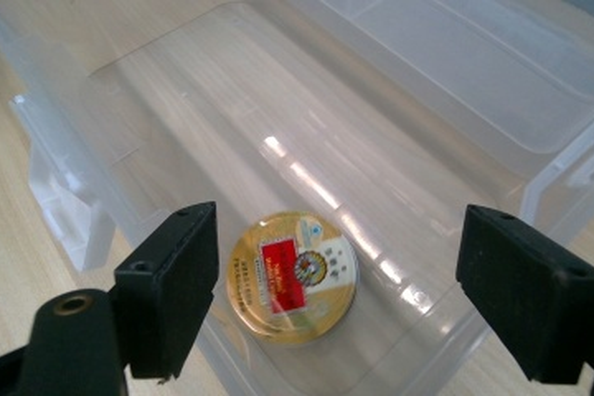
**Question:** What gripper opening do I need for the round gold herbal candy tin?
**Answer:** roughly 2.8 in

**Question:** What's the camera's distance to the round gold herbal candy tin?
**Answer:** roughly 7.5 in

